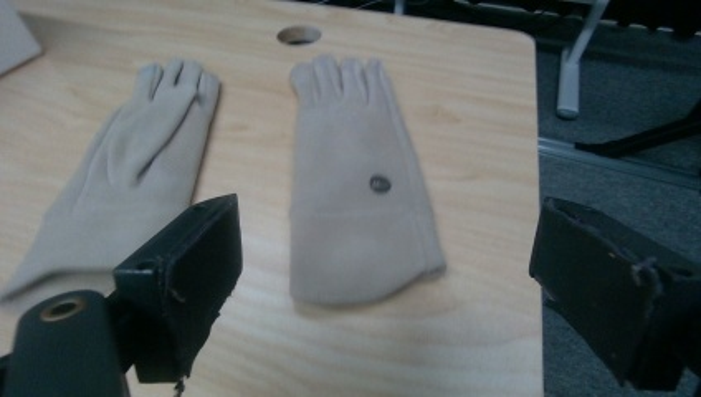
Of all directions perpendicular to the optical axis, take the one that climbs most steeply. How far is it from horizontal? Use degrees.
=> 41°
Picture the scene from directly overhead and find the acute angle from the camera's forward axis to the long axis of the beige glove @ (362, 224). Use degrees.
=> 6°
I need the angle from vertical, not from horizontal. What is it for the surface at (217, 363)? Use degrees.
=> 90°
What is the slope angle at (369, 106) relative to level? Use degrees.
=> 16°
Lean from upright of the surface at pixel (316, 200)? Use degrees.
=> 83°
